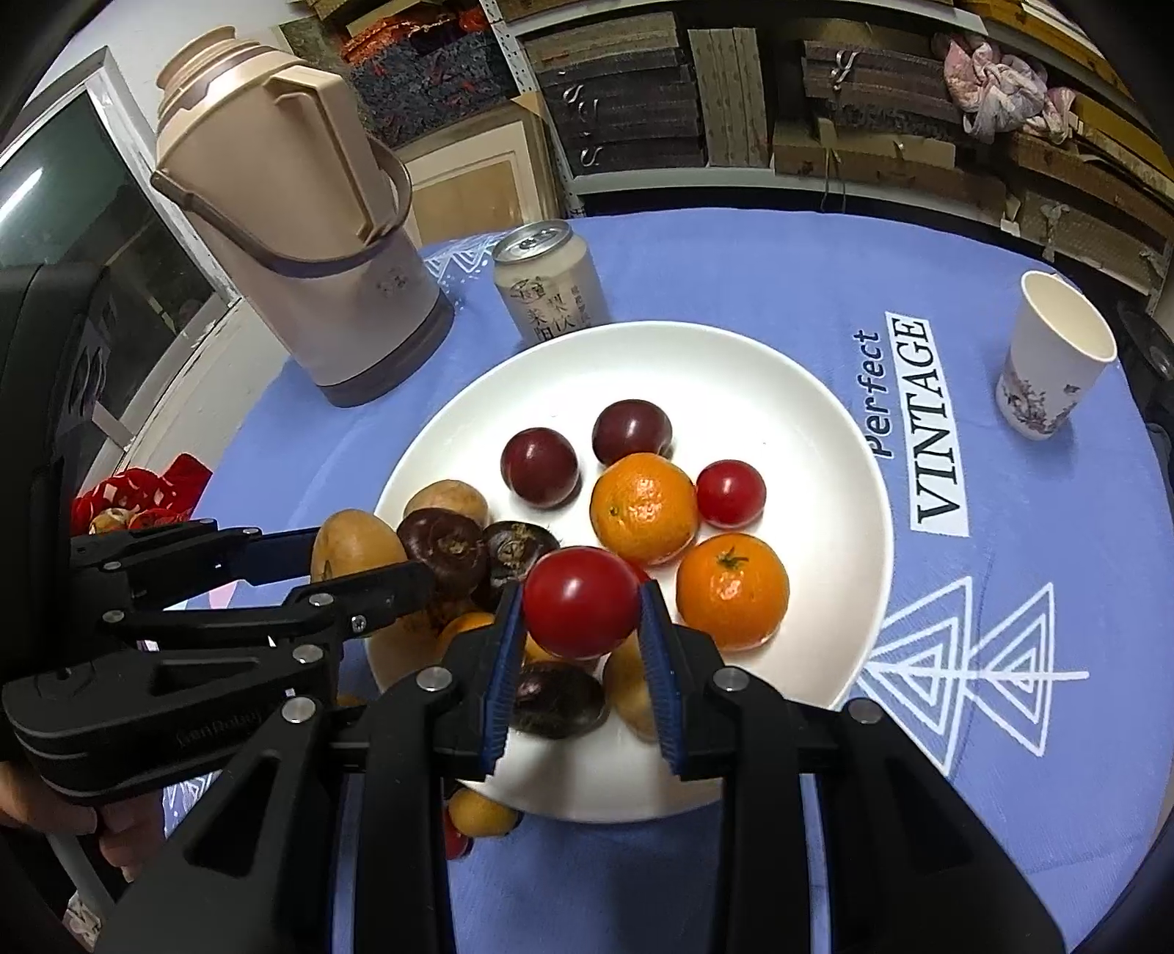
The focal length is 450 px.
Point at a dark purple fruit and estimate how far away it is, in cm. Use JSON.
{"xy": [633, 425], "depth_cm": 20.7}
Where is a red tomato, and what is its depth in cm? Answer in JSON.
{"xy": [580, 594], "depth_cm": 10.3}
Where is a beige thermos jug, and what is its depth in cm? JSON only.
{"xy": [266, 157], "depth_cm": 18.8}
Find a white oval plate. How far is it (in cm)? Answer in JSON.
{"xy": [731, 395], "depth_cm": 23.4}
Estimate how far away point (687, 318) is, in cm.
29.5
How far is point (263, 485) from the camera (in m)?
0.355
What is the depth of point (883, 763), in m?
0.048
